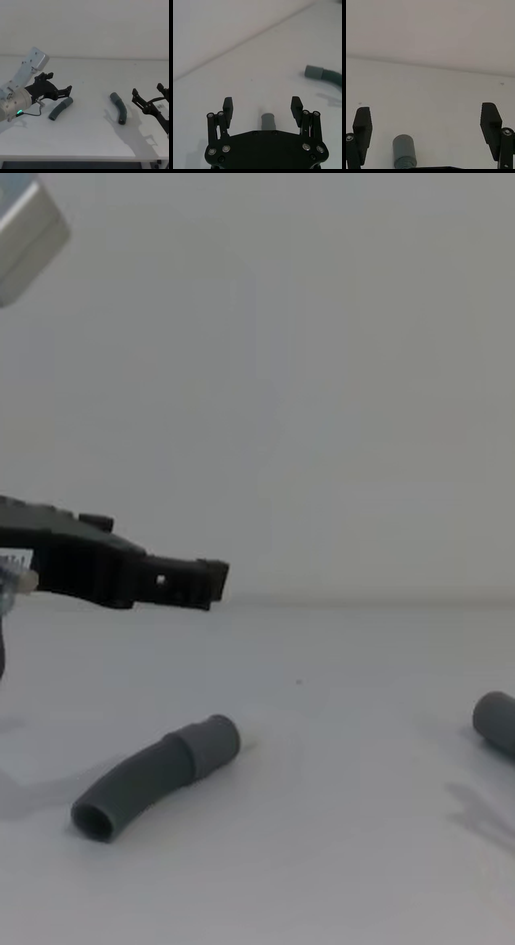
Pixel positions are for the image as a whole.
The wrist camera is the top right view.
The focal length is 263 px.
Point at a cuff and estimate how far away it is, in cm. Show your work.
Position in the image: (404, 150)
Endpoints: (393, 154), (415, 150)
Size in pixels = √((415 − 393)² + (154 − 150)²) = 22 px
Real size ≈ 2.7 cm
Distance from the camera = focal length × real size / size in pixels = 263 × 2.7 / 22 = 32.3 cm
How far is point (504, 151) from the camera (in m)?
0.133
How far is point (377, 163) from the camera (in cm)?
32.9
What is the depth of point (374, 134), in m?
0.371
